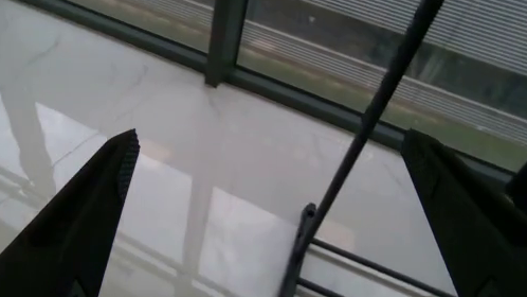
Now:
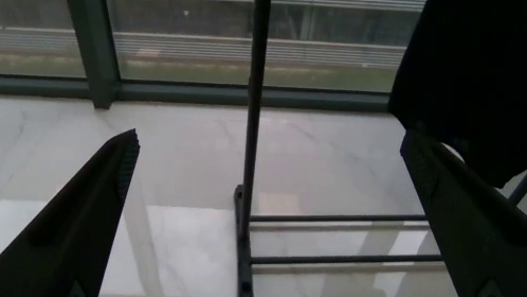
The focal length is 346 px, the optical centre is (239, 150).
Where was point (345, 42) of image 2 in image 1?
[469, 98]
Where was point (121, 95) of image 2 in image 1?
[230, 79]
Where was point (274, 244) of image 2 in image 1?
[326, 274]
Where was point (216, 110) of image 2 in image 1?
[309, 122]
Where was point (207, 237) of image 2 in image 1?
[262, 239]
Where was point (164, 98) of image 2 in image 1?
[264, 93]
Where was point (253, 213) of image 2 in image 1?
[316, 236]
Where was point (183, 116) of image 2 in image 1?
[276, 116]
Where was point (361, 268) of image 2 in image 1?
out of view
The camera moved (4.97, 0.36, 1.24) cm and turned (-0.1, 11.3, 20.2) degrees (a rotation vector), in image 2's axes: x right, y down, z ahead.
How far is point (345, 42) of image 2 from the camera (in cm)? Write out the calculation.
Same point in image 1: (469, 98)
Lens distortion: small
Corrected for the turn = (469, 98) rotated by (0.1, -11.3, -20.2) degrees = (354, 44)
Parallax in x = 354 - 345 = 9 px, too small to triangulate
Estimated depth ~ 152.2 cm
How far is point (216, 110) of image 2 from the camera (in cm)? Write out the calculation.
Same point in image 1: (309, 122)
Lens distortion: small
Corrected for the turn = (309, 122) rotated by (0.1, -11.3, -20.2) degrees = (227, 112)
Parallax in x = 227 - 216 = 11 px
Pixels from centre = 227 - 239 = -12 px
Depth = (focal length * move right - pixels from centre * move ahead) / parallax = (346 * 4.97 - (-12) * 1.24) / 11 = (1719.62 - (-14.88)) / 11 = 1734.5 / 11 = 157.7 cm
